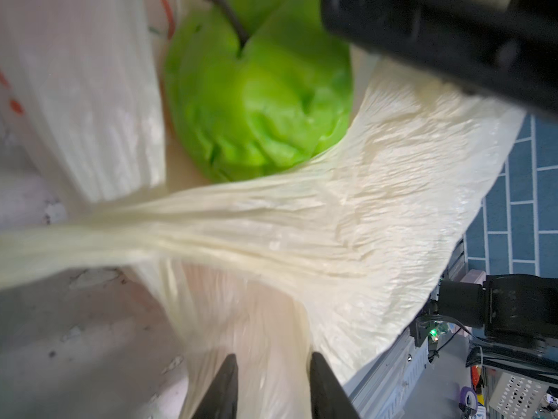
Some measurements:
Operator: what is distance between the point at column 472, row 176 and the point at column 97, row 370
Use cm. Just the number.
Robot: 20.5
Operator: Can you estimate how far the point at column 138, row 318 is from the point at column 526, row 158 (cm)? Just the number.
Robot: 76.2
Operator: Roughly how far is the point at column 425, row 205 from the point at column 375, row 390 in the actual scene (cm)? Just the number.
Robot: 22.3
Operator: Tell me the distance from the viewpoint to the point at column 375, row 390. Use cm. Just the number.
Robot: 25.0
